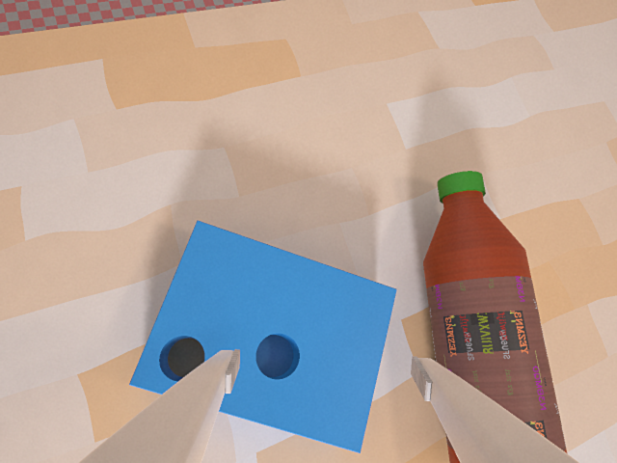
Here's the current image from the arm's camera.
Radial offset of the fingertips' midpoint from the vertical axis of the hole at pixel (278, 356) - 0.6 centimetres
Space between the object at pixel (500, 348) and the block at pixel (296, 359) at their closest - 2.6 centimetres
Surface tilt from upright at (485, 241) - 58°
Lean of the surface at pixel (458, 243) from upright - 37°
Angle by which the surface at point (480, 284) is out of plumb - 59°
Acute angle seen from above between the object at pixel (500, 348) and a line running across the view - 87°
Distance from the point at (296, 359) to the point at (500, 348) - 11.3 centimetres
